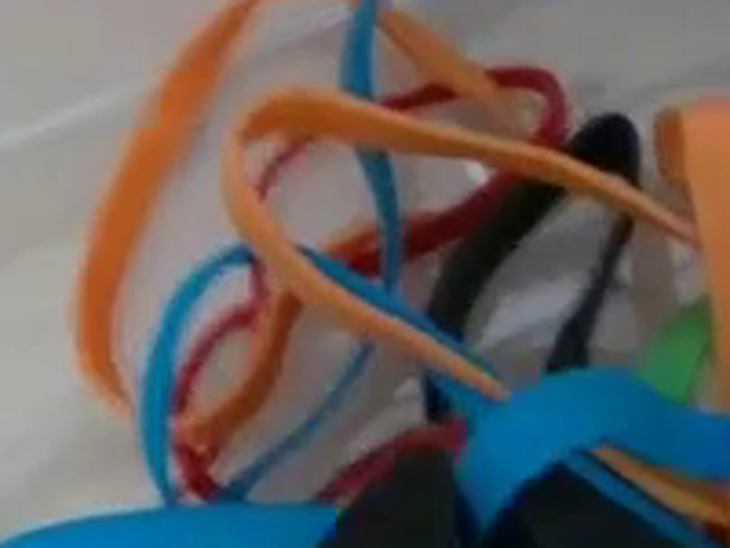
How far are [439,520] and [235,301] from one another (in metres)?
0.077

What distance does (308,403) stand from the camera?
0.158 m

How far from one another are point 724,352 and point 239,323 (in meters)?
0.063

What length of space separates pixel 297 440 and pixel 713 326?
0.054 m

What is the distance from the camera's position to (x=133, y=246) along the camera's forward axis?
0.553 ft

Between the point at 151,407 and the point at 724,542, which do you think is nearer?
the point at 724,542

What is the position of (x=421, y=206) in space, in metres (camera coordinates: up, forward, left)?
(0.009, 0.159, -0.007)

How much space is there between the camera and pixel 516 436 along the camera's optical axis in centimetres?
10.5

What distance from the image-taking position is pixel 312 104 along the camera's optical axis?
137mm

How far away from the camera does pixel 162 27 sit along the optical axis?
17.4cm

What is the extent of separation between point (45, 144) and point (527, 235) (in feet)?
0.236

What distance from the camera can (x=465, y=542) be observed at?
0.101 m

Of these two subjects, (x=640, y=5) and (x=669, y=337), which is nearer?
(x=669, y=337)

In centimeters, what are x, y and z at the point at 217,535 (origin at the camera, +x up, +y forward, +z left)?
(-2.7, 12.1, 1.5)

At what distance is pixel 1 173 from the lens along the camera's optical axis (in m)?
0.173

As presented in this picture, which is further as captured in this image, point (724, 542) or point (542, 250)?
point (542, 250)

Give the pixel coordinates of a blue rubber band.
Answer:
(666, 451)

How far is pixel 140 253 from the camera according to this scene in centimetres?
16.9
